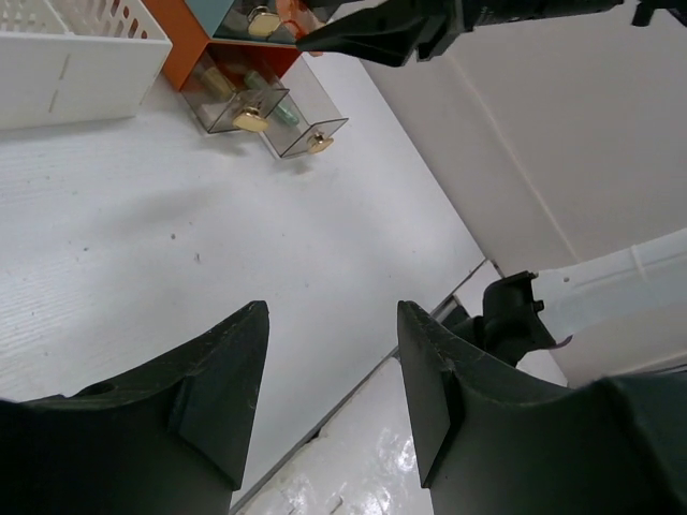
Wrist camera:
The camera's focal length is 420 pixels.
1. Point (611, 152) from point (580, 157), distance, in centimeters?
4.4
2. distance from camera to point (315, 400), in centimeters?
38.6
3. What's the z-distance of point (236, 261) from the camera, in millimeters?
397
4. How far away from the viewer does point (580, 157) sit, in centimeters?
68.5
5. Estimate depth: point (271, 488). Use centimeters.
32.1
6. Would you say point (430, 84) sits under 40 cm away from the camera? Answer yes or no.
no
